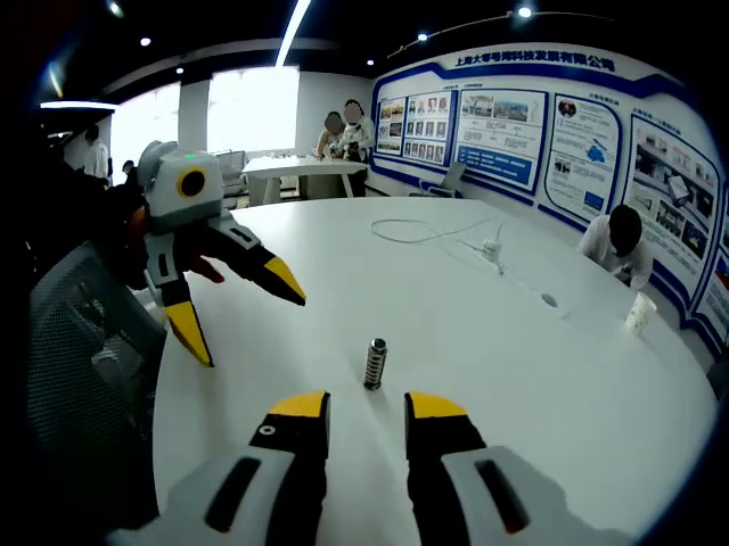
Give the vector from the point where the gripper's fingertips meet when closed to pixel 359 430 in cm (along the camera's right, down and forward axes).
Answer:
(-1.2, 6.2, 4.5)

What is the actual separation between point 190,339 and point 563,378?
0.380 meters

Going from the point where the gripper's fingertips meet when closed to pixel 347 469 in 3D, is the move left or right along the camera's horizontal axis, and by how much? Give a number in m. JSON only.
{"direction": "left", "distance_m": 0.020}

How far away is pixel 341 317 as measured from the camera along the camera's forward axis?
11.42 inches

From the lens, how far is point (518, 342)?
26.6cm

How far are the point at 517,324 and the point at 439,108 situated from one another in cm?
333.0

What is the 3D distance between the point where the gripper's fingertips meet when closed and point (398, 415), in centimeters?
8.4

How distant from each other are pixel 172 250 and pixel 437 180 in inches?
129.73

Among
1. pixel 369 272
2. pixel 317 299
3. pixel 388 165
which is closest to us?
pixel 317 299

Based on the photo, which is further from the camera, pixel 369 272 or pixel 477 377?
pixel 369 272

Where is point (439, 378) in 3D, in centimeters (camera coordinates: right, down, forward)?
(7.1, 9.9, 22.1)

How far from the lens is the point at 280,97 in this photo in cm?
325.3

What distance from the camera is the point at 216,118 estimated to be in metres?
2.945

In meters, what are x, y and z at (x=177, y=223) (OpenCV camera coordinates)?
(-0.172, -0.052, 0.160)

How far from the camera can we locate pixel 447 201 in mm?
929

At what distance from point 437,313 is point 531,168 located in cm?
225.7

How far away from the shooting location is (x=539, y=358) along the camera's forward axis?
24.0 cm

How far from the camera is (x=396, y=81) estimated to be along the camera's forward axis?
3.082 m

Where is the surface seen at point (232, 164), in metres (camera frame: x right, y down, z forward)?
(-1.868, -1.608, 2.631)

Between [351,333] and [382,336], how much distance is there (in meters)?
0.035

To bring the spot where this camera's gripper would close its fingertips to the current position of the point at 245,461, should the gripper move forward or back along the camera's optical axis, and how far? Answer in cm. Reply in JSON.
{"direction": "back", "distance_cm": 7.5}

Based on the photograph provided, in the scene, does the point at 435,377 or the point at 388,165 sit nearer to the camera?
the point at 435,377

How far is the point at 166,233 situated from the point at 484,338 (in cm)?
36.6

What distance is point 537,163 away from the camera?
1601mm

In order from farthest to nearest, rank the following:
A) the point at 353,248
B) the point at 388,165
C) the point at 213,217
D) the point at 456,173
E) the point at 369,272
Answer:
the point at 388,165 → the point at 456,173 → the point at 353,248 → the point at 369,272 → the point at 213,217

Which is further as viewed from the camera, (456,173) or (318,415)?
(456,173)

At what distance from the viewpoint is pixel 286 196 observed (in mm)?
3783
